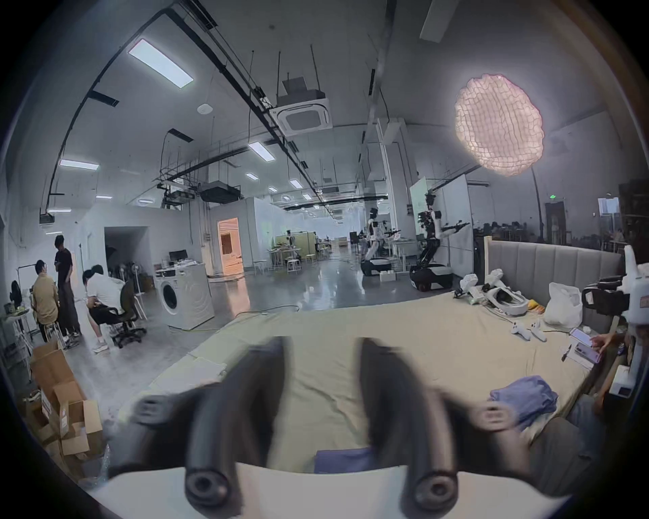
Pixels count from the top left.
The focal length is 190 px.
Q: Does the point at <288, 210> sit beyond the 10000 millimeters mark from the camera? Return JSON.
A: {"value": false}
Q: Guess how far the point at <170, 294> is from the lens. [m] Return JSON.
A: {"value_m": 2.018}
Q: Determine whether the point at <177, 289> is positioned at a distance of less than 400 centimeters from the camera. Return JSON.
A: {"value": true}
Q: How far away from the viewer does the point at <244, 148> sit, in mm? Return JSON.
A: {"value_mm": 4289}
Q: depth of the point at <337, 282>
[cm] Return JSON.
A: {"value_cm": 425.0}
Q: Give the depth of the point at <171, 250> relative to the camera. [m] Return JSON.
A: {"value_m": 5.636}
